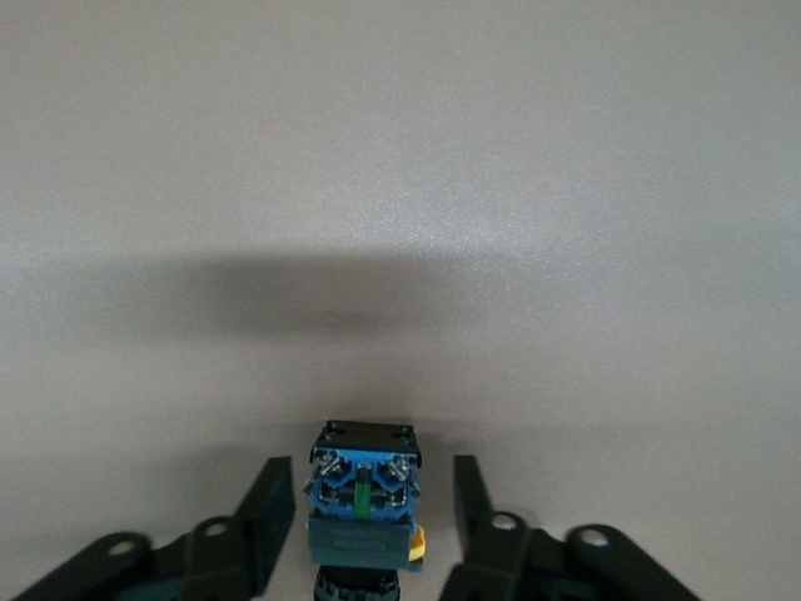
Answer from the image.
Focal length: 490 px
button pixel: [364, 506]
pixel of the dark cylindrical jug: No dark cylindrical jug visible.
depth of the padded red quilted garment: Not in this picture.
